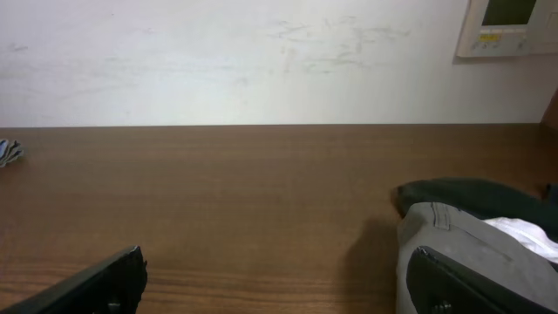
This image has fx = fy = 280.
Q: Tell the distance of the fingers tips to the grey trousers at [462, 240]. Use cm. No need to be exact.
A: Something like 20 cm.
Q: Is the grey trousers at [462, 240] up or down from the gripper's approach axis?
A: The gripper should go down.
